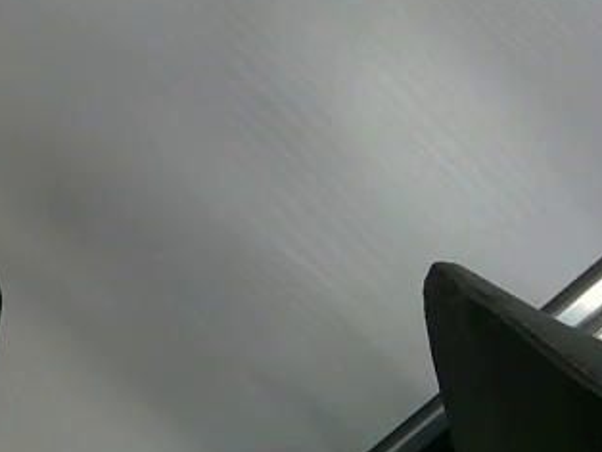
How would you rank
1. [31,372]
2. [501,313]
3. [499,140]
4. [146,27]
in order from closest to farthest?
[501,313], [146,27], [499,140], [31,372]

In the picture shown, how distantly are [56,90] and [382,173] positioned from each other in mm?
135

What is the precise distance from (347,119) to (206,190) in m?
0.064

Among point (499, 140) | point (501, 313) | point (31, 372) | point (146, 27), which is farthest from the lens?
point (31, 372)

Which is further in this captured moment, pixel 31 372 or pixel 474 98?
pixel 31 372

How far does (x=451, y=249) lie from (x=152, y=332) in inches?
5.16

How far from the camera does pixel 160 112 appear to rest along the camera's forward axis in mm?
293

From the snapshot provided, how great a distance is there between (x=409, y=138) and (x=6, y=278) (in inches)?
7.04

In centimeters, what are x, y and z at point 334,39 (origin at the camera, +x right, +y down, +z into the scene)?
(1.2, -7.2, 28.8)

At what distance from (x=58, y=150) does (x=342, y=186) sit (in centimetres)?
11.6

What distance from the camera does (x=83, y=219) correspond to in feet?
1.002

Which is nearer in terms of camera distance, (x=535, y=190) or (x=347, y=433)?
(x=535, y=190)

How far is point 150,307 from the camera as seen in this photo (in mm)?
320

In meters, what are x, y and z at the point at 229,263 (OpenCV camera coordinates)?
(-0.031, 0.016, 0.316)

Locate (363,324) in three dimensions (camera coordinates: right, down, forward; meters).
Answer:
(0.026, 0.042, 0.328)

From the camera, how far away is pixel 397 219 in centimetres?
31.3

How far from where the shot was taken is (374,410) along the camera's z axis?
342 mm

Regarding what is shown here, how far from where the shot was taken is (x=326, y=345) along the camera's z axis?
13.00 inches

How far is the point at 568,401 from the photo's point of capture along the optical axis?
3.71 inches

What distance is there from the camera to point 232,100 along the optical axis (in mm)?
293

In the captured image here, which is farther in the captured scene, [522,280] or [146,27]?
[522,280]

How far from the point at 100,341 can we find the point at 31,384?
0.129 feet

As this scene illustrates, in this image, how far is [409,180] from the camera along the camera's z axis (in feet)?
1.011
